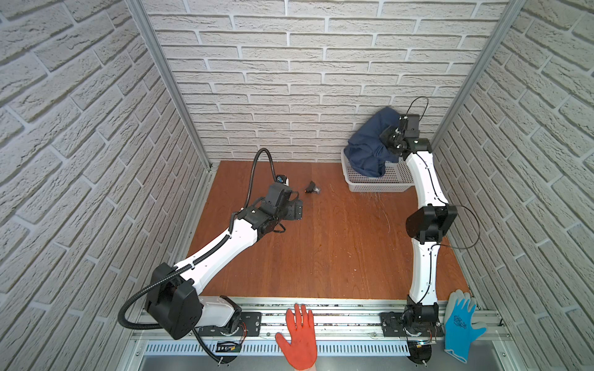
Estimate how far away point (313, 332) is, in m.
0.737
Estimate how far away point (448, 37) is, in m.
0.809
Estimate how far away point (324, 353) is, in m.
0.711
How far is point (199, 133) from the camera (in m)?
1.114
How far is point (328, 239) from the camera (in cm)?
97.1
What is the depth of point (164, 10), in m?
0.739
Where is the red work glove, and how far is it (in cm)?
(302, 351), 70.2 cm
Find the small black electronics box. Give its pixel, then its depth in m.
(222, 346), 0.737 m
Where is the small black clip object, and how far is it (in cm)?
(312, 188), 112.3 cm
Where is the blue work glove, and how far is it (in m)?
(459, 333), 0.744 m
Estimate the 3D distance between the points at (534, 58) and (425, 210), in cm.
58.0
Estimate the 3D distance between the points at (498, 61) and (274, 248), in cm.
108.8
